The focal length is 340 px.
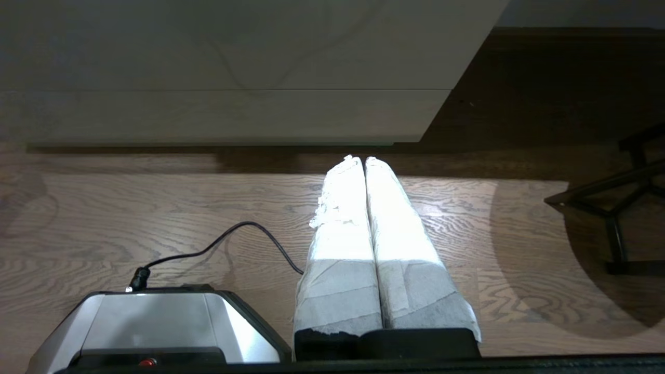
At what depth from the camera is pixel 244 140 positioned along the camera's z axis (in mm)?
811

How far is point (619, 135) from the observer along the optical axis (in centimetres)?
90.4

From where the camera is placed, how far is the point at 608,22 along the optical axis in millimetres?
907

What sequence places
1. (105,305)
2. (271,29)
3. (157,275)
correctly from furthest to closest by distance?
(157,275), (105,305), (271,29)

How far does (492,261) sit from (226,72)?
28.92 inches

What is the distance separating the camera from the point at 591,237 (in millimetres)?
842

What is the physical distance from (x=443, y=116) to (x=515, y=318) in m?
0.54

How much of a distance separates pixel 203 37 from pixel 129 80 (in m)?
0.19

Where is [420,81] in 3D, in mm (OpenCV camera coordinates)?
(145, -176, 549)

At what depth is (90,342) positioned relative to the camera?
585 millimetres

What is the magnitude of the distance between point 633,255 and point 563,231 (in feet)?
0.65

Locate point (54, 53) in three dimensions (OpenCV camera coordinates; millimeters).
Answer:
(-407, -196, 481)

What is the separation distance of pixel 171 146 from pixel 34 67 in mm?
408

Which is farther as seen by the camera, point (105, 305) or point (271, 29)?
point (105, 305)

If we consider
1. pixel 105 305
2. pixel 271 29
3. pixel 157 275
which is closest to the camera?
pixel 271 29

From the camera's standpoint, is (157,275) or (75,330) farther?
(157,275)

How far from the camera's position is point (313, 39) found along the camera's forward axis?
0.45 m

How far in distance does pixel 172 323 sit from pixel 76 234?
47.7 cm

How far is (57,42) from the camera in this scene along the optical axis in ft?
1.50

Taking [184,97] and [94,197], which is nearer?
[184,97]

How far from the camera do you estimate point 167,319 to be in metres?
0.60

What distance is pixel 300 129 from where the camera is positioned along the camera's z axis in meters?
0.74

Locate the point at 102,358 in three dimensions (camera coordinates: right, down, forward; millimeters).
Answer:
(-398, 296, 568)
